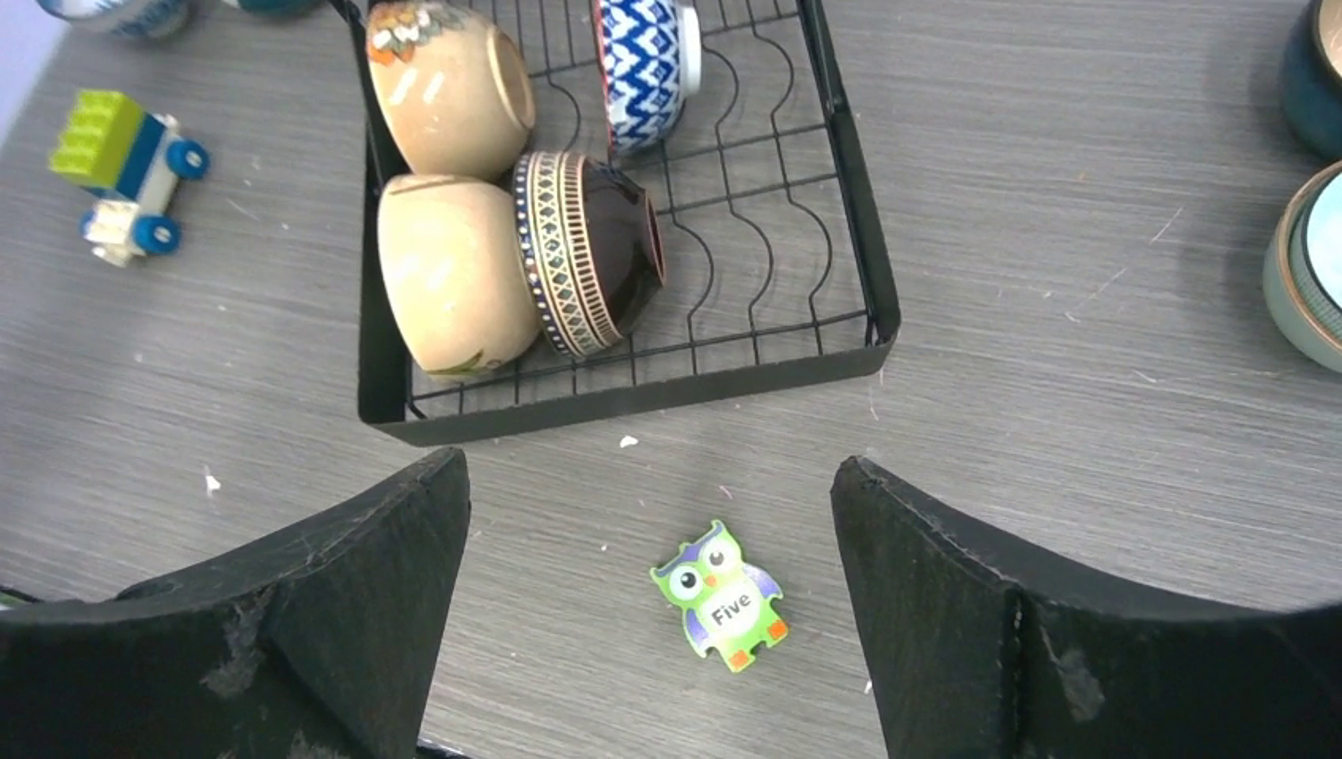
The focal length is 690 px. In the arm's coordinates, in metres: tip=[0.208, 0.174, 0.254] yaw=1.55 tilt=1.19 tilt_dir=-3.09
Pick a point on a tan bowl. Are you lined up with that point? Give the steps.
Tan bowl: at (462, 307)
Where the gripper would land, going straight down: (729, 552)
Offset right in the image ≈ -0.120 m
Offset up in the image ≈ 0.112 m
Image right, in the arm's axes = (cos(yaw), sin(yaw)) = (cos(1.55), sin(1.55)) = (0.021, 1.000)
Image up, in the arm's axes = (-sin(yaw), cos(yaw)) = (-1.000, 0.021)
Move = offset right * image right + offset up * image up = -0.120 * (0.021, 1.000) + 0.112 * (-1.000, 0.021) = (-0.115, -0.118) m
New position = tip + move = (0.208, 0.174) + (-0.115, -0.118) = (0.093, 0.056) m
Length of the move = sqrt((-0.115)^2 + (-0.118)^2) = 0.165 m
Lined up (within 0.02 m)? 0.165 >= 0.02, so no
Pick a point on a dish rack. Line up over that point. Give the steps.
Dish rack: at (771, 317)
Where the gripper would land, going straight down: (729, 552)
Offset right in the image ≈ 0.028 m
Offset up in the image ≈ 0.138 m
Image right, in the arm's axes = (cos(yaw), sin(yaw)) = (cos(1.55), sin(1.55)) = (0.021, 1.000)
Image up, in the arm's axes = (-sin(yaw), cos(yaw)) = (-1.000, 0.021)
Move = offset right * image right + offset up * image up = 0.028 * (0.021, 1.000) + 0.138 * (-1.000, 0.021) = (-0.137, 0.031) m
New position = tip + move = (0.208, 0.174) + (-0.137, 0.031) = (0.071, 0.205) m
Length of the move = sqrt((-0.137)^2 + 0.031^2) = 0.140 m
Lined up to begin with (within 0.02 m)? 0.140 >= 0.02, so no
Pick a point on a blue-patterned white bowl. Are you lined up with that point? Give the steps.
Blue-patterned white bowl: at (649, 43)
Where the gripper would land, going straight down: (729, 552)
Offset right in the image ≈ -0.028 m
Offset up in the image ≈ 0.256 m
Image right, in the arm's axes = (cos(yaw), sin(yaw)) = (cos(1.55), sin(1.55)) = (0.021, 1.000)
Image up, in the arm's axes = (-sin(yaw), cos(yaw)) = (-1.000, 0.021)
Move = offset right * image right + offset up * image up = -0.028 * (0.021, 1.000) + 0.256 * (-1.000, 0.021) = (-0.257, -0.023) m
New position = tip + move = (0.208, 0.174) + (-0.257, -0.023) = (-0.049, 0.151) m
Length of the move = sqrt((-0.257)^2 + (-0.023)^2) = 0.258 m
Lined up (within 0.02 m)? 0.258 >= 0.02, so no
